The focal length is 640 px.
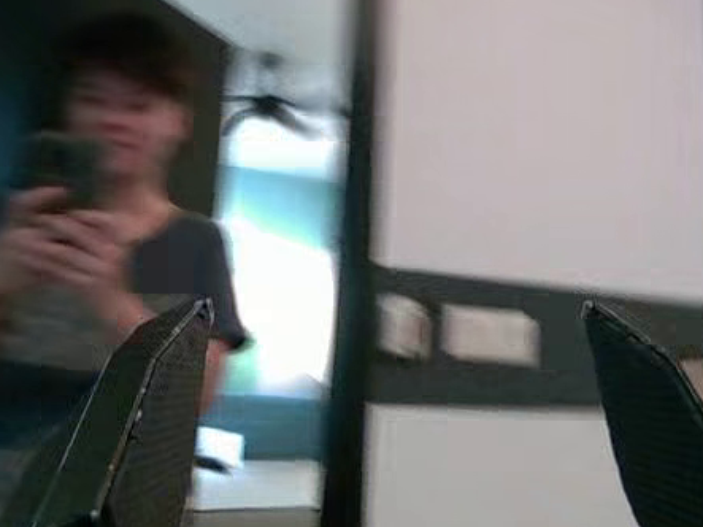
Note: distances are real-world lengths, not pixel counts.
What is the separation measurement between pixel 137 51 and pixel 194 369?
0.968 m

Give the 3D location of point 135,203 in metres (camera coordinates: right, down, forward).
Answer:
(-0.316, -0.088, 0.933)

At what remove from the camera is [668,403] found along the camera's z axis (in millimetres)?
84

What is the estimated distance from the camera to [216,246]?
979 mm

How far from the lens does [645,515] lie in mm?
93

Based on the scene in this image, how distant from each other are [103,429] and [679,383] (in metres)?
0.072

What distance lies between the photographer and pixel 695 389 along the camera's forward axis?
0.081 meters

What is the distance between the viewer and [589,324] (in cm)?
11.1

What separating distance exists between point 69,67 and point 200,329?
0.965 m

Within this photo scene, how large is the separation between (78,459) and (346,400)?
0.950 meters

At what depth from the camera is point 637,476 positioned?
94mm

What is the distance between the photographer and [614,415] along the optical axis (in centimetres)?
10.2

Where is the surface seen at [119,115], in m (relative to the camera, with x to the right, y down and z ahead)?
(-0.341, -0.219, 0.930)

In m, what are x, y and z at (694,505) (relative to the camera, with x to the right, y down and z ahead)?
(0.042, 0.029, 0.079)

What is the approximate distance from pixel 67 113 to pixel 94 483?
0.960 m

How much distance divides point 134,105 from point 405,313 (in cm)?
52.3

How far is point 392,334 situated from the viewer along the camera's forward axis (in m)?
1.016

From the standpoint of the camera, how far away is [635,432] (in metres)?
0.094
